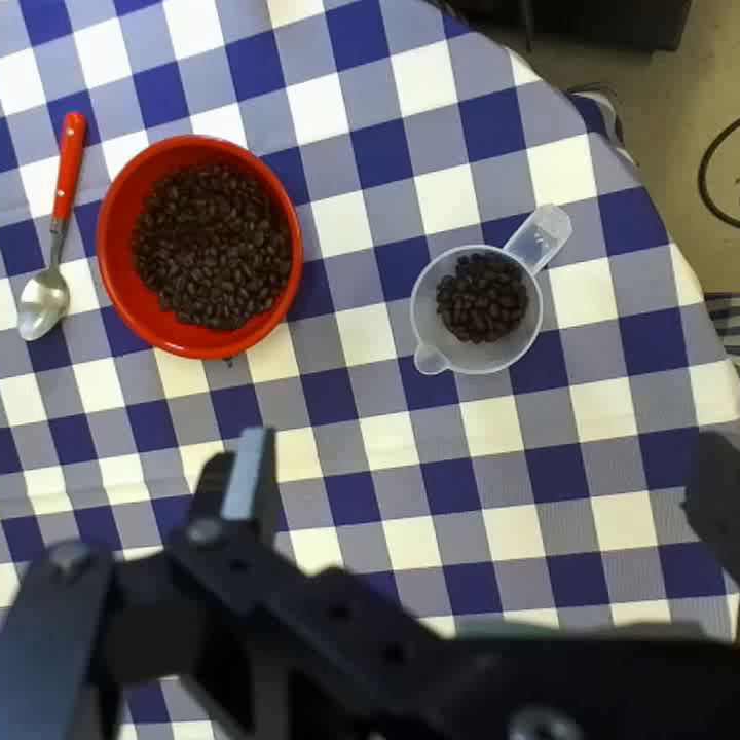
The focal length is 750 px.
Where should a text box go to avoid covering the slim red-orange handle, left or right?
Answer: right
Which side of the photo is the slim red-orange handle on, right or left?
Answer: left
